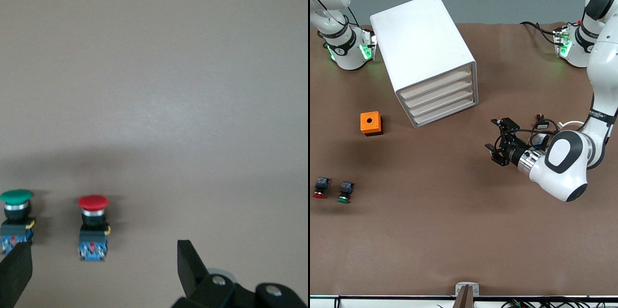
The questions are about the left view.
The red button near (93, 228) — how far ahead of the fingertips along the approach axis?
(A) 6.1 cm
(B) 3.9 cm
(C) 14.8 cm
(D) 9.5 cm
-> (C)
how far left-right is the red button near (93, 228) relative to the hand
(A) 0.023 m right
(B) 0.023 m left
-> (B)
